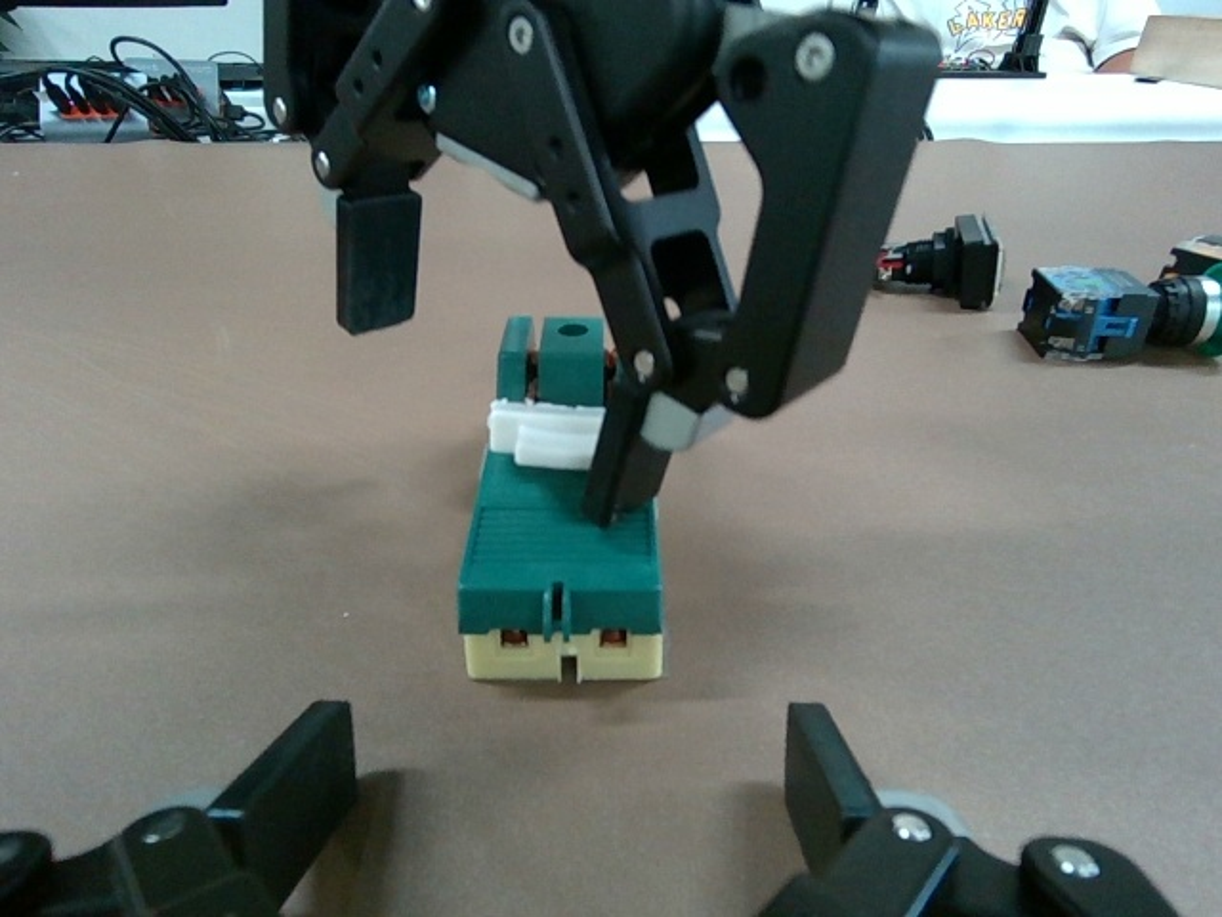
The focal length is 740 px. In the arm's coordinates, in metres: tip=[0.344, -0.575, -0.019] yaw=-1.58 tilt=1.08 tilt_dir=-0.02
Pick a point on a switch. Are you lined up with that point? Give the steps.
Switch: pixel (566, 566)
Spot straight below the gripper: (570, 746)
Error right in the picture ≈ 0.000 m
Error up in the picture ≈ 0.016 m
Picture right, in the arm's axes = (cos(yaw), sin(yaw)) = (cos(-1.58), sin(-1.58)) = (-0.009, -1.000)
Picture up, in the arm's axes = (-sin(yaw), cos(yaw)) = (1.000, -0.009)
Move = error right × picture right + error up × picture up = 0.000 × (-0.009, -1.000) + 0.016 × (1.000, -0.009) = (0.016, 0.000) m
New position = tip + move = (0.344, -0.575) + (0.016, 0.000) = (0.360, -0.575) m
Length of the move = √(0.016² + 0.000²) = 0.016 m
Lined up (within 0.02 m)? 0.016 < 0.02, so yes
